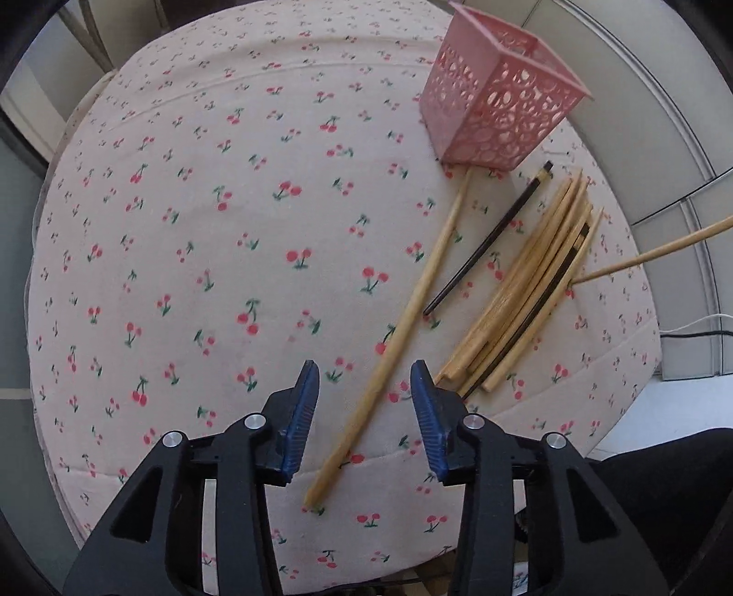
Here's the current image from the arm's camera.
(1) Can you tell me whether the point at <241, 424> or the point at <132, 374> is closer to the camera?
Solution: The point at <241, 424>
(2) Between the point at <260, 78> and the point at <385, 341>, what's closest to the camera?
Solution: The point at <385, 341>
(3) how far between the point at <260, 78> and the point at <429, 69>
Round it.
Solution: 0.16 m
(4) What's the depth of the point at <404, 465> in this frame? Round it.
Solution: 0.14 m
